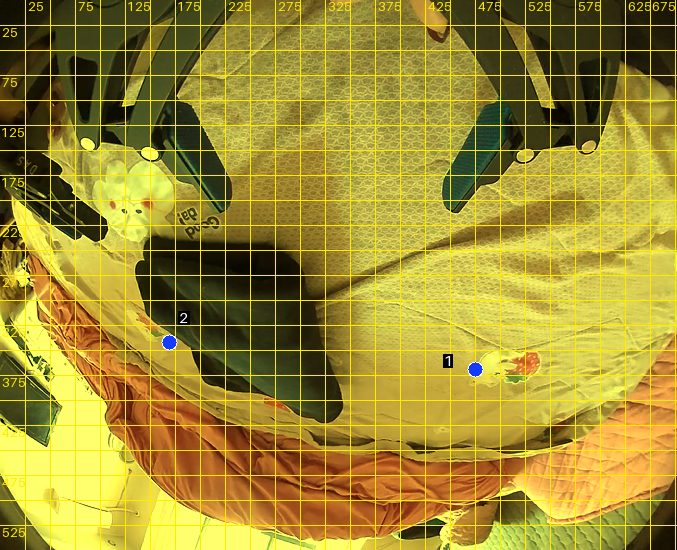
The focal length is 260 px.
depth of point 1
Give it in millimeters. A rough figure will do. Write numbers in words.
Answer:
two hundred fifty-nine millimetres
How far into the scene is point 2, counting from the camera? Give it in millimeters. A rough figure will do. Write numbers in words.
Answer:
four hundred two millimetres
